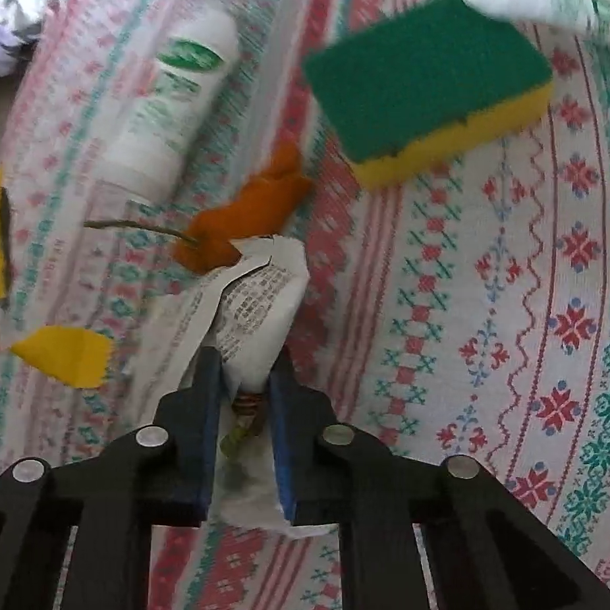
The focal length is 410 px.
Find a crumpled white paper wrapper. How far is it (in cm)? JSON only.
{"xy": [255, 313], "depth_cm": 11.8}
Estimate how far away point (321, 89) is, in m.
0.14
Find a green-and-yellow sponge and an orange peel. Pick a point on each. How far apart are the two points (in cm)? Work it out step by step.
Green-and-yellow sponge: pixel (427, 82), depth ≈ 11.9 cm
Orange peel: pixel (242, 214), depth ≈ 15.6 cm
Gap in the image plane ≈ 7.6 cm
Depth gap = 15.6 - 11.9 = 3.7 cm
Total distance = sqrt(gap in the image plane^2 + depth gap^2) = sqrt(7.6^2 + 3.7^2) = 8.5 cm
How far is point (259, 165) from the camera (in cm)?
17.9
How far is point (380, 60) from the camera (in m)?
0.13
